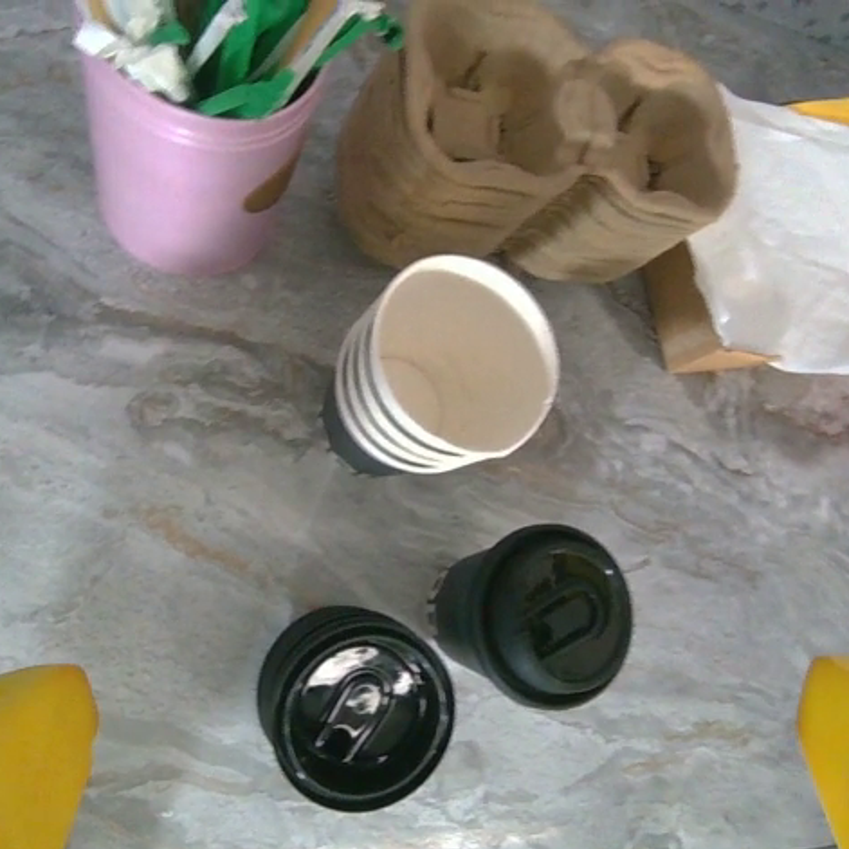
In the camera frame (x right, y down, z forward), what are the coordinates of the brown pulp cup carrier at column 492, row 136 if the origin is placed at the point where the gripper's fingertips meet? Use millimeters.
33, -202, 302

Quick one: the black lid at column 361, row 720 relative to the gripper fingertips, in millimeters, axes x right, y down, z forward?
-37, 108, 259

Relative to the gripper's fingertips, what are the x, y and z of the pink cup? Camera axes x right, y down, z forward; units millimeters.
-115, -152, 238

